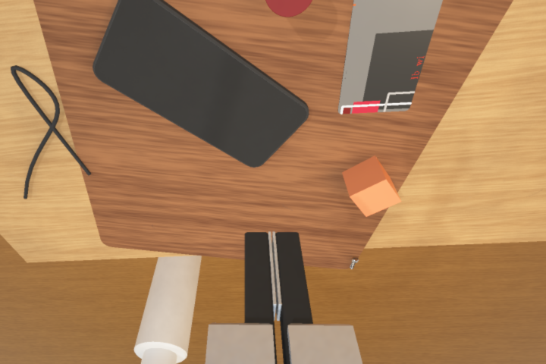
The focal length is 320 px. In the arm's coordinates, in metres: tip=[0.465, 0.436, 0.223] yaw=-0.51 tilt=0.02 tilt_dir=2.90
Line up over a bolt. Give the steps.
Bolt: pixel (353, 261)
Spot straight below the gripper: (264, 91)
Error right in the image ≈ 0.110 m
Error up in the image ≈ -0.210 m
Image right, in the arm's axes = (cos(yaw), sin(yaw)) = (cos(-0.51), sin(-0.51)) = (0.873, -0.488)
Image up, in the arm's axes = (-sin(yaw), cos(yaw)) = (0.488, 0.873)
Move = error right × image right + error up × image up = 0.110 × (0.873, -0.488) + (-0.210) × (0.488, 0.873) = (-0.006, -0.237) m
Goal = tip + move = (0.465, 0.436) + (-0.006, -0.237) = (0.459, 0.199) m
Length of the move = √((-0.006)² + (-0.237)²) = 0.237 m
Already lined up (within 0.02 m)? 0.237 ≥ 0.02, so no
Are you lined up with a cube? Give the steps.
Cube: pixel (370, 186)
Spot straight below the gripper: (264, 91)
Error right in the image ≈ 0.088 m
Error up in the image ≈ -0.072 m
Image right, in the arm's axes = (cos(yaw), sin(yaw)) = (cos(-0.51), sin(-0.51)) = (0.873, -0.488)
Image up, in the arm's axes = (-sin(yaw), cos(yaw)) = (0.488, 0.873)
Move = error right × image right + error up × image up = 0.088 × (0.873, -0.488) + (-0.072) × (0.488, 0.873) = (0.042, -0.106) m
Goal = tip + move = (0.465, 0.436) + (0.042, -0.106) = (0.507, 0.330) m
Length of the move = √(0.042² + (-0.106)²) = 0.114 m
Lined up (within 0.02 m)? 0.114 ≥ 0.02, so no
